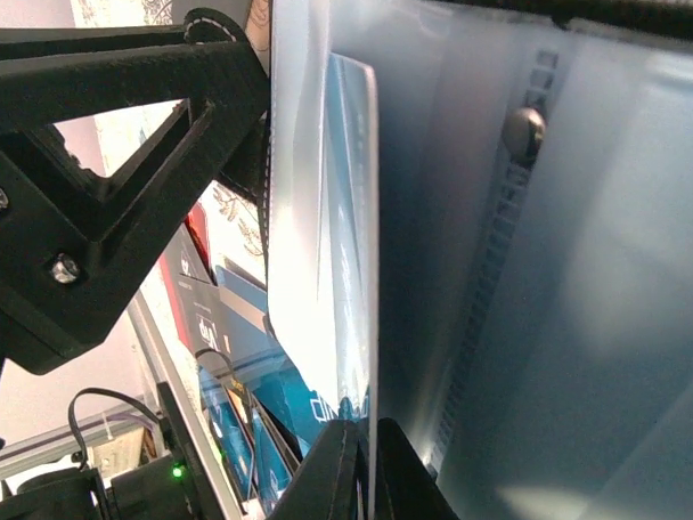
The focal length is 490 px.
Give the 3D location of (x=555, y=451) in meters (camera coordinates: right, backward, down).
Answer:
(0.034, -0.078, 0.031)

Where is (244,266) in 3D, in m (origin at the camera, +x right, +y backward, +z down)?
(-0.039, -0.188, 0.002)

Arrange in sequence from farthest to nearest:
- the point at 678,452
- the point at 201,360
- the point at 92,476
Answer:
the point at 92,476, the point at 201,360, the point at 678,452

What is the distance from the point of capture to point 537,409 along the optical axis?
80mm

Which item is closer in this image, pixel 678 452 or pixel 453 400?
pixel 678 452

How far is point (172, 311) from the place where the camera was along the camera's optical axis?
13.73 inches

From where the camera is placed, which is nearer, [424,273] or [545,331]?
[545,331]

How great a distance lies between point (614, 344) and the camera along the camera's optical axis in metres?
0.065

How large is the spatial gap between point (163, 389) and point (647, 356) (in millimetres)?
471

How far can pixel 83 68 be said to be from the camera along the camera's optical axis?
0.100m

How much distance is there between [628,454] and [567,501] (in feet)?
0.058

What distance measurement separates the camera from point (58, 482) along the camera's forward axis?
0.373 metres

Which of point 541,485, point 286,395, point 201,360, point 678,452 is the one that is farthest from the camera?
point 201,360

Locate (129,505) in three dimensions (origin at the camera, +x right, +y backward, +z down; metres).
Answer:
(-0.172, -0.385, 0.194)

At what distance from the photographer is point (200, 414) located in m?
0.366

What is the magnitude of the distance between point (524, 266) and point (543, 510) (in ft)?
0.144

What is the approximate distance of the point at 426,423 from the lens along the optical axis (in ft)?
0.360

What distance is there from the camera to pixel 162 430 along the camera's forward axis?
47.1 centimetres

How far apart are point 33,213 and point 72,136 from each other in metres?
0.453

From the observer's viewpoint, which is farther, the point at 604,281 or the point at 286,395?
the point at 286,395

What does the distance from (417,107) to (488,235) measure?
26mm

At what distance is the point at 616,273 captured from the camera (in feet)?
0.205

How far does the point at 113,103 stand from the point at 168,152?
0.029 m
